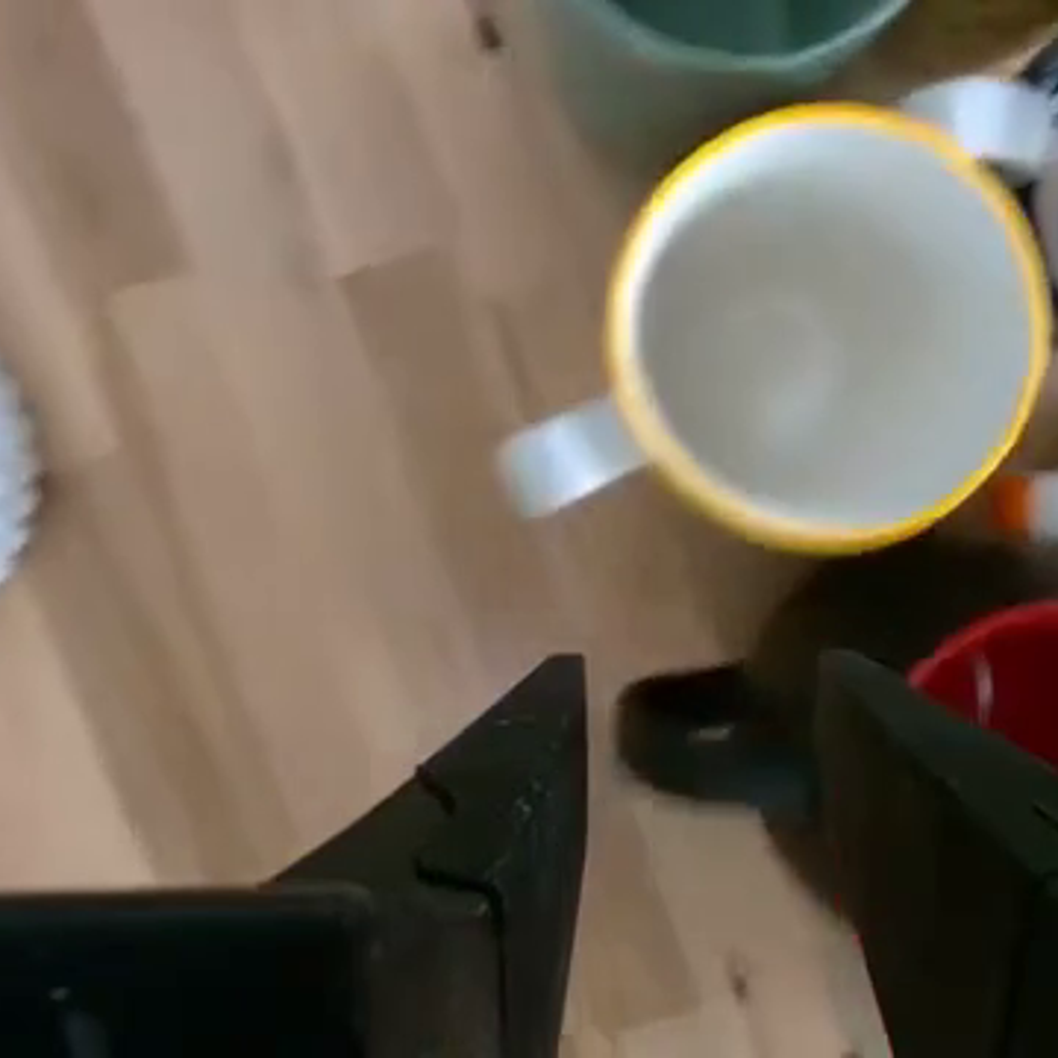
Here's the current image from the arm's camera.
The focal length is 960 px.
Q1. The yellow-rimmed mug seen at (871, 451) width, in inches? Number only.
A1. 3.2

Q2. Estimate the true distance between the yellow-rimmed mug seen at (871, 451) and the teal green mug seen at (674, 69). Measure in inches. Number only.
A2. 3.4

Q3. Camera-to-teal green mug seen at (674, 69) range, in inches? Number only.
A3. 7.4

